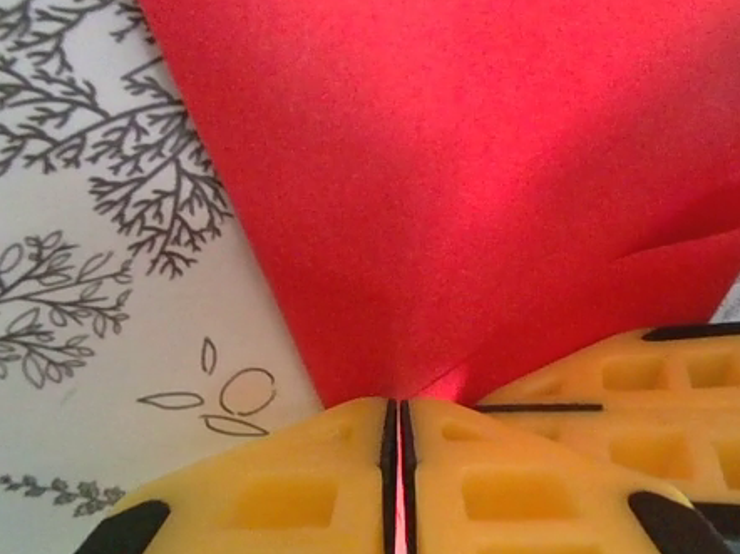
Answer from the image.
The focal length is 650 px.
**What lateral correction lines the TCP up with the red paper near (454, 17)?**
0.006 meters to the right

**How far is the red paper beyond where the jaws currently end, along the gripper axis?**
0.010 meters

